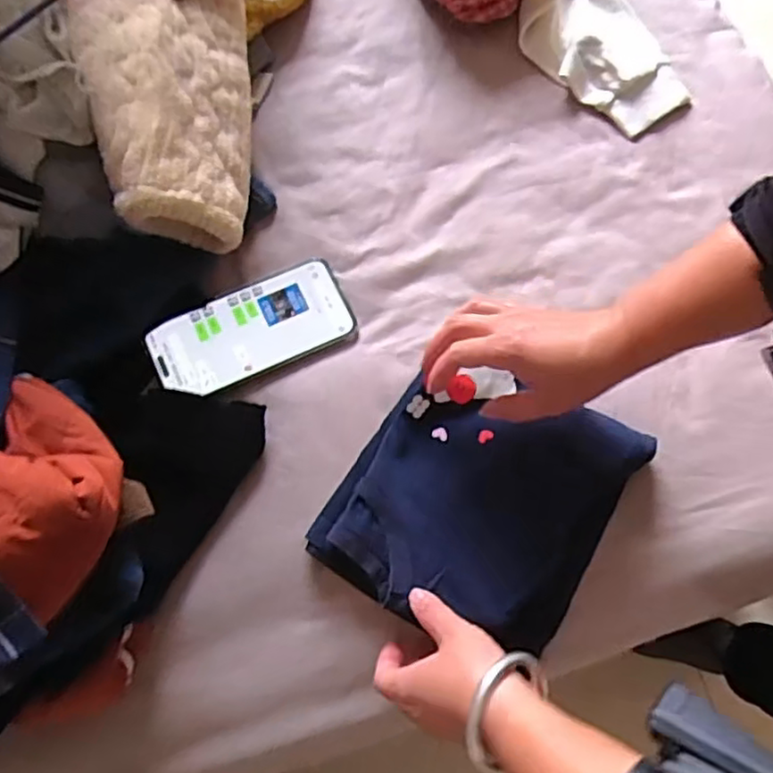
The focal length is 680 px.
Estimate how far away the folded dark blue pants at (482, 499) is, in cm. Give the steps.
Edge pixels: (618, 420), (495, 641)
Physical size across the view ≈ 18.8 cm
Apparent size = √((618 − 495)² + (641 − 420)²) = 253 px
Distance from the camera = focal length × physical size ÷ apparent size = 680 × 18.8 ÷ 253 = 50.5 cm
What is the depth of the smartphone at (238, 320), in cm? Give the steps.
Edge pixels: (156, 370), (343, 294)
Physical size across the view ≈ 16.4 cm
Apparent size = √((343 − 156)² + (370 − 294)²) = 202 px
Distance from the camera = focal length × physical size ÷ apparent size = 680 × 16.4 ÷ 202 = 55.2 cm
